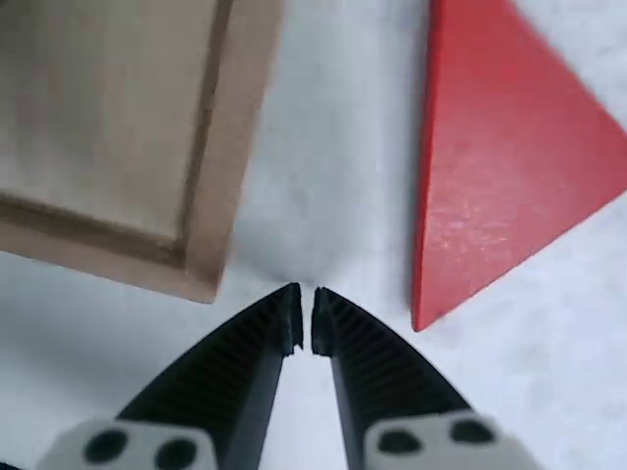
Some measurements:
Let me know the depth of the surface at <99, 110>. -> 0.108 m
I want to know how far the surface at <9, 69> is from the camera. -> 0.105 m
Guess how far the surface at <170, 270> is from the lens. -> 0.120 m
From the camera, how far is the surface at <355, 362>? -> 0.097 m
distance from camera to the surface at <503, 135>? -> 0.104 m
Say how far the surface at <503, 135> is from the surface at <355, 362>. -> 0.063 m
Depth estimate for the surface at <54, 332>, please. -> 0.143 m
